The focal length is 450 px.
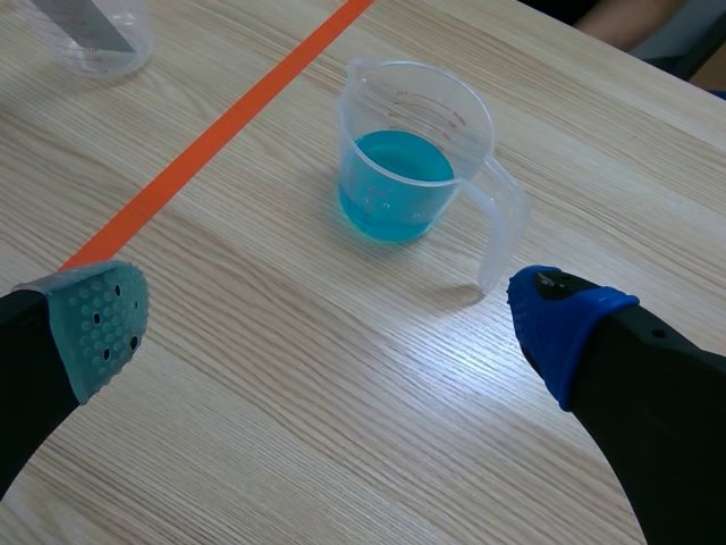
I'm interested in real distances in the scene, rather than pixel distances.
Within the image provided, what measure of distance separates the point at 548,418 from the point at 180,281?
0.817 ft

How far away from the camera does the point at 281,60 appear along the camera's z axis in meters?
0.380

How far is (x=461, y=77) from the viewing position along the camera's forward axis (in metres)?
0.402

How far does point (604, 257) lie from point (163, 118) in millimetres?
353

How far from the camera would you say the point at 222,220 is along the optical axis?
0.306 m

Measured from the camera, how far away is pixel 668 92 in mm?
434

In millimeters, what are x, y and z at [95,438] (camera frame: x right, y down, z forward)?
(-149, 92, 239)

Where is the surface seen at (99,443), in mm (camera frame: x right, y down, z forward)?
(-147, 94, 238)

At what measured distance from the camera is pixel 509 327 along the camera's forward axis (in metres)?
0.302

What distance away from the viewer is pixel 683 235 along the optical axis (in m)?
0.358

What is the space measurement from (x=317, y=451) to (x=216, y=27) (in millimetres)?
359

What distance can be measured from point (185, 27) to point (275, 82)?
9.9 centimetres

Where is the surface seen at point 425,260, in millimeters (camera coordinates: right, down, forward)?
(39, -7, 315)

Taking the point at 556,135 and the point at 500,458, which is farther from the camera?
the point at 556,135

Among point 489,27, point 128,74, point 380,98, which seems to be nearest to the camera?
point 380,98

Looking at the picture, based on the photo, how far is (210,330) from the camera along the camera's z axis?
272 millimetres

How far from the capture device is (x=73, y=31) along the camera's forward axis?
0.299 m

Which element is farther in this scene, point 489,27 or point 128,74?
point 489,27

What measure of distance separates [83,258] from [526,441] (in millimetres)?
301

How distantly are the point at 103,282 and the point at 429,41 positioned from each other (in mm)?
407

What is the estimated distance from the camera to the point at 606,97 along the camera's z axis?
418 millimetres

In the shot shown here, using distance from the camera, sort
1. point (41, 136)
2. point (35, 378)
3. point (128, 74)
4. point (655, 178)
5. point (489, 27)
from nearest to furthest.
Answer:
point (35, 378) → point (41, 136) → point (128, 74) → point (655, 178) → point (489, 27)

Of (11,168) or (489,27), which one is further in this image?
(489,27)
